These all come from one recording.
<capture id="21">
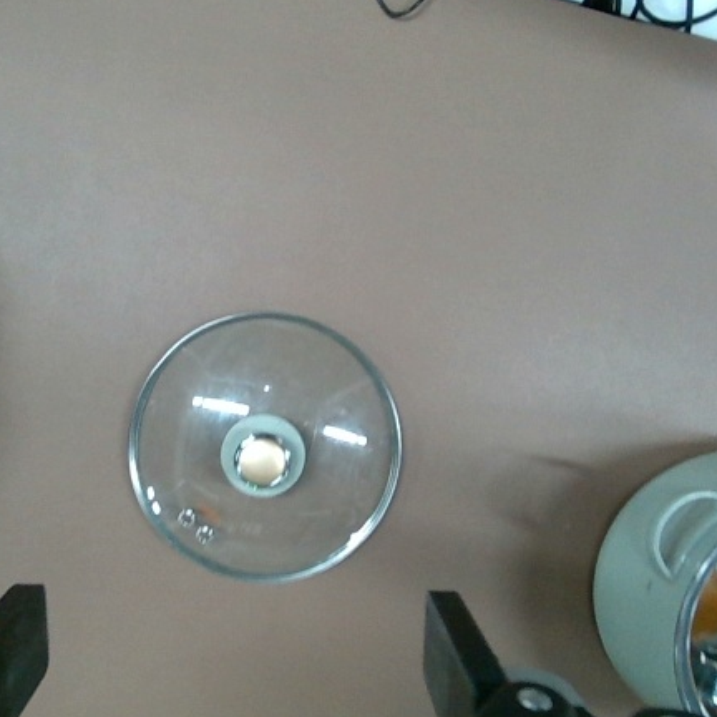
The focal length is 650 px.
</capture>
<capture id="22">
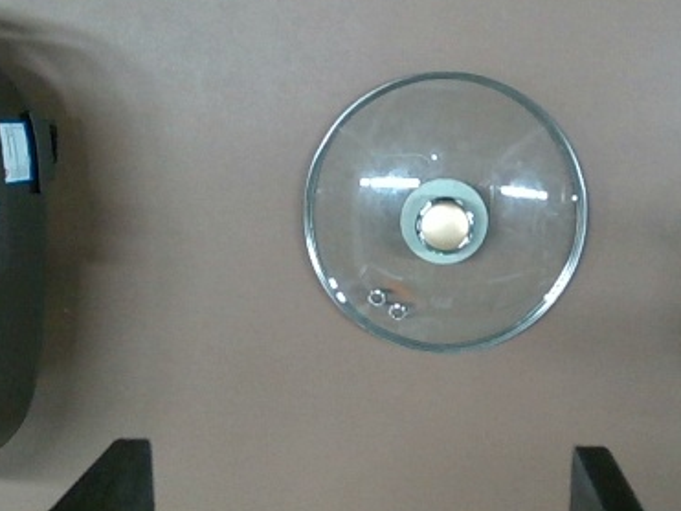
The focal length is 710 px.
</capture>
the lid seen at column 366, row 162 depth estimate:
24.0 inches
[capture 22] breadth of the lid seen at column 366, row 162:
9.5 inches
